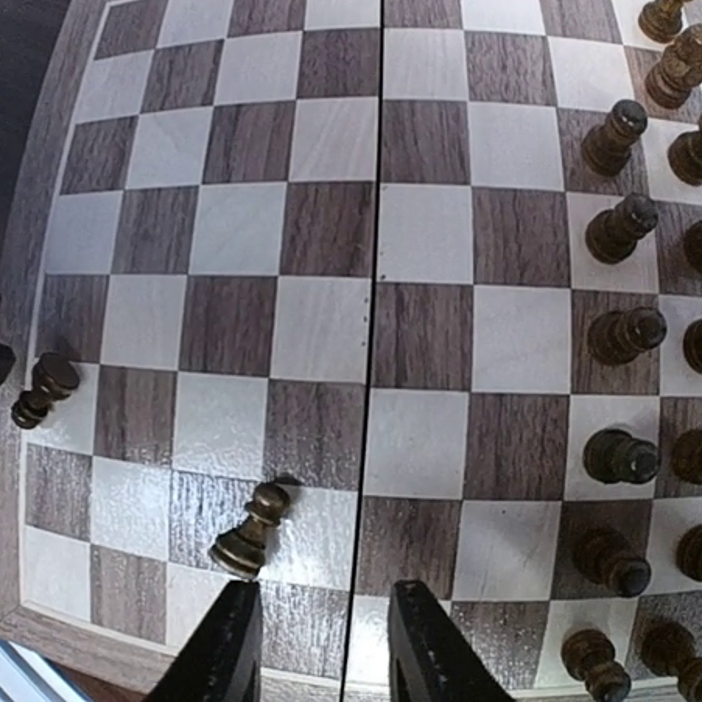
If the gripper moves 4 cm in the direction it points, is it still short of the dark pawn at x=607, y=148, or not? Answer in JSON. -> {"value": true}
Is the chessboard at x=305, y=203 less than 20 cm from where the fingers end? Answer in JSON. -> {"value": true}
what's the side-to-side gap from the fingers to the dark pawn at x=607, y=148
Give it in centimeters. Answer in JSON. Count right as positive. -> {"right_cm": 8.4}
